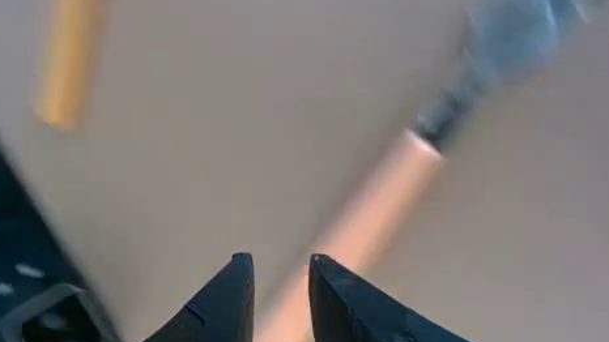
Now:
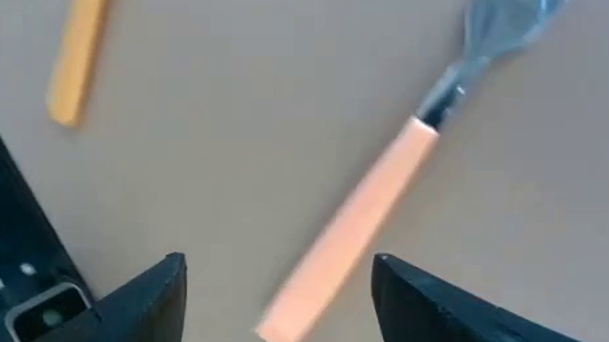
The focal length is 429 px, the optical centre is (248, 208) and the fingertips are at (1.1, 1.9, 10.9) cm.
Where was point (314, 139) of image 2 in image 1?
[309, 146]
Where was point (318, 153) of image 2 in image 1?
[313, 161]
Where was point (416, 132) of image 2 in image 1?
[410, 146]
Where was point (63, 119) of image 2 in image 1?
[54, 121]
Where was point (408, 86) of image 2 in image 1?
[411, 93]
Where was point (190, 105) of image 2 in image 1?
[182, 108]
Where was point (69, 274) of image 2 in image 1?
[71, 275]
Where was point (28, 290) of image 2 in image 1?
[31, 289]
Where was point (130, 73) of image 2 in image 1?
[120, 74]
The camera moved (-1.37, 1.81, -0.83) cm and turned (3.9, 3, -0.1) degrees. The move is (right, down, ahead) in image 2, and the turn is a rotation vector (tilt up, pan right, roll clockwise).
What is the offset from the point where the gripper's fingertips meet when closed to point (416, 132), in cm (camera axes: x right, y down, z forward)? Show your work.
In image 1: (410, 146)
Lens distortion: small
Without the rotation = (410, 146) rotated by (-3.9, -3, 0.1) degrees = (384, 177)
Disparity in y = 177 - 132 = 45 px
Pixels from centre = 177 - 208 = -31 px
Depth = (focal length * move down - pixels from centre * move ahead) / disparity = (429 * 1.81 - (-31) * (-0.83)) / 45 = (776.49 - 25.73) / 45 = 750.76 / 45 = 16.7 cm
Right of the camera = (x - centre x) * depth / focal length = (416 - 248) * 16.7 / 429 = 6.5 cm
Down from the camera = (y - centre y) * depth / focal length = (132 - 208) * 16.7 / 429 = -3.0 cm
From the fingertips = (right, down, depth) - fingertips = (6.5, -3.0, 16.7) - (1.1, 1.9, 10.9) = (5.4, -4.9, 5.8) cm
Between the fingers? no
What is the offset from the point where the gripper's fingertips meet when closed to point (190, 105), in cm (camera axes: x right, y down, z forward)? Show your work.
In image 1: (182, 108)
Lens distortion: small
Without the rotation = (182, 108) rotated by (-3.9, -3, 0.1) degrees = (160, 137)
Disparity in y = 137 - 105 = 32 px
Pixels from centre = 137 - 208 = -71 px
Depth = (focal length * move down - pixels from centre * move ahead) / disparity = (429 * 1.81 - (-71) * (-0.83)) / 32 = (776.49 - 58.93) / 32 = 717.56 / 32 = 22.4 cm
Right of the camera = (x - centre x) * depth / focal length = (190 - 248) * 22.4 / 429 = -3.0 cm
Down from the camera = (y - centre y) * depth / focal length = (105 - 208) * 22.4 / 429 = -5.4 cm
From the fingertips = (right, down, depth) - fingertips = (-3.0, -5.4, 22.4) - (1.1, 1.9, 10.9) = (-4.1, -7.3, 11.5) cm
Between the fingers? no
